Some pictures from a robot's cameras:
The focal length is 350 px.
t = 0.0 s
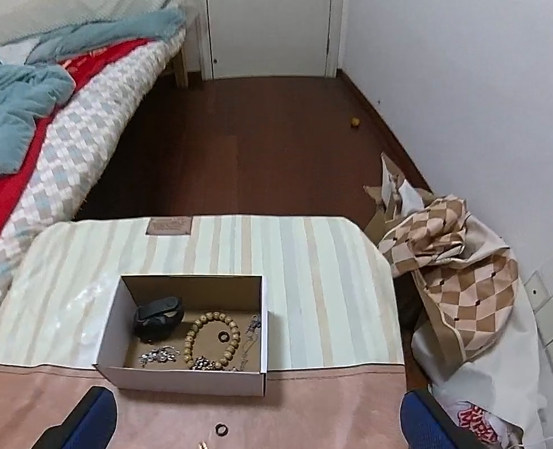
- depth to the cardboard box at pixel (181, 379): 315 mm.
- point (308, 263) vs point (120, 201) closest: Point (308, 263).
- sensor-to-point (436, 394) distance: 701 mm.
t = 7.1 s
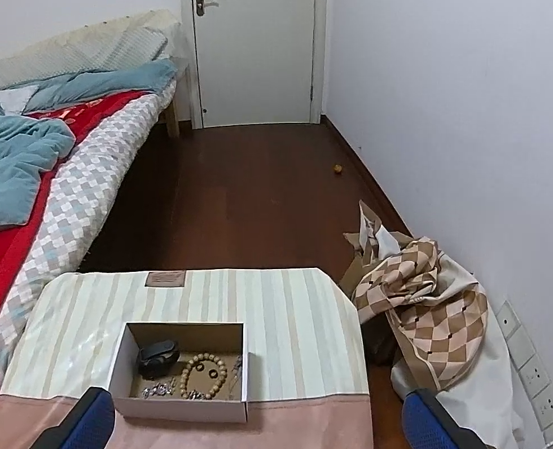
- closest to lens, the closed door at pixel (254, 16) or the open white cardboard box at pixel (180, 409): The open white cardboard box.
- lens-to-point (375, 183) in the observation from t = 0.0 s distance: 1425 mm.
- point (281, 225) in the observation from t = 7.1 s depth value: 1509 mm.
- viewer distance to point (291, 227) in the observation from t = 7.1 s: 1502 mm.
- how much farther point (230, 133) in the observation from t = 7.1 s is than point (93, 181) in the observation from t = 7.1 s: 1468 mm.
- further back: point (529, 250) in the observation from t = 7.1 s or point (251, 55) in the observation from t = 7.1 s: Point (251, 55) in the observation from t = 7.1 s.
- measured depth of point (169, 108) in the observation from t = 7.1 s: 2218 mm.
